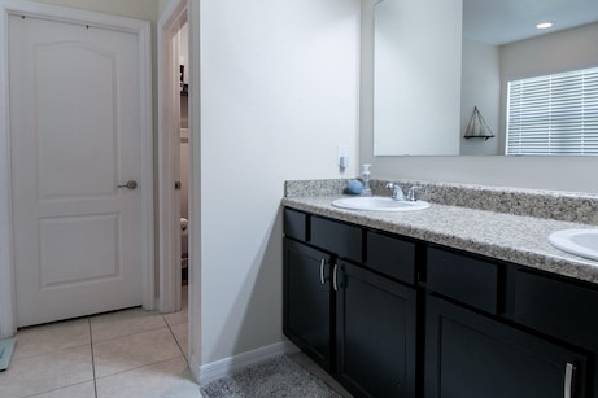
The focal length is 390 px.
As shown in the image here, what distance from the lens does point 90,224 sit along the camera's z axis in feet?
9.16

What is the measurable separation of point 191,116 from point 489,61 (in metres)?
1.45

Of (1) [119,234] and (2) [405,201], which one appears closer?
(2) [405,201]

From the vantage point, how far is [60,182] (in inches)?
106

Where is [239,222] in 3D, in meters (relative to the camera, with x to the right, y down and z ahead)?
(-0.30, 0.11, 2.03)

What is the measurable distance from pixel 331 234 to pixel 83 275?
77.4 inches

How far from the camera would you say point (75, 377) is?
6.90 feet

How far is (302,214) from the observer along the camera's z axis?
1.95 meters

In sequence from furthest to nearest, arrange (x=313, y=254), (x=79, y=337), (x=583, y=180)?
(x=79, y=337) > (x=313, y=254) > (x=583, y=180)

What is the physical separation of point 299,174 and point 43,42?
1.86m

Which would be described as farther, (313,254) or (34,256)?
(34,256)

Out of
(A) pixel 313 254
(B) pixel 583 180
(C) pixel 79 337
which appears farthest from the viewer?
(C) pixel 79 337

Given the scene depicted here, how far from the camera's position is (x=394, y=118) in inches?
85.8

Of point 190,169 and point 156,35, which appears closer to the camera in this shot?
point 190,169

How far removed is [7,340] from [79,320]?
39cm

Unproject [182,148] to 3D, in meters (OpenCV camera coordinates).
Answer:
(-1.02, -0.45, 3.53)

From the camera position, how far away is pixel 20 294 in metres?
2.64

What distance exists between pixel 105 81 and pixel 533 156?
263cm

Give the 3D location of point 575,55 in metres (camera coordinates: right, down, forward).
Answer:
(1.04, -0.54, 1.37)

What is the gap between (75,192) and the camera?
2.73 metres

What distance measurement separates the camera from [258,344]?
215cm

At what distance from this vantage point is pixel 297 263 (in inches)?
80.1

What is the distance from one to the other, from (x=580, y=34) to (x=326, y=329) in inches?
62.2
